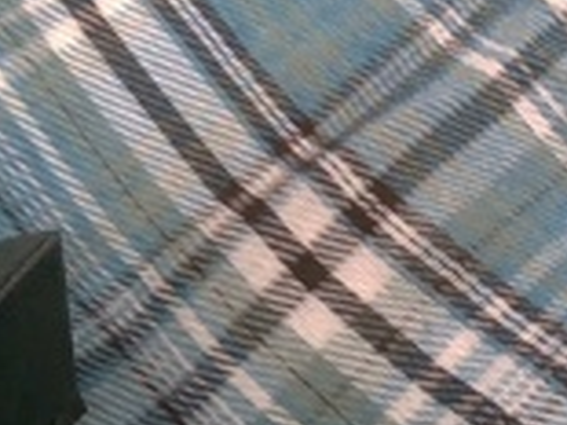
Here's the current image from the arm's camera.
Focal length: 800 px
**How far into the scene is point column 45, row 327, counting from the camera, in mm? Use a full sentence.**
The depth of point column 45, row 327 is 86 millimeters.

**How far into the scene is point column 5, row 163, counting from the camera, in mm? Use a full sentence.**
The depth of point column 5, row 163 is 119 millimeters.

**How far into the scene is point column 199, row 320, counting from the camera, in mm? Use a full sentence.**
The depth of point column 199, row 320 is 116 millimeters.

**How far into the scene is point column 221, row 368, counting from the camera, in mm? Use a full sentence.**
The depth of point column 221, row 368 is 113 millimeters.

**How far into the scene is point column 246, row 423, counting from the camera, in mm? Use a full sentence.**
The depth of point column 246, row 423 is 109 millimeters.

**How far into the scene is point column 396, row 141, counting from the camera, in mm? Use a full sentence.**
The depth of point column 396, row 141 is 127 millimeters.

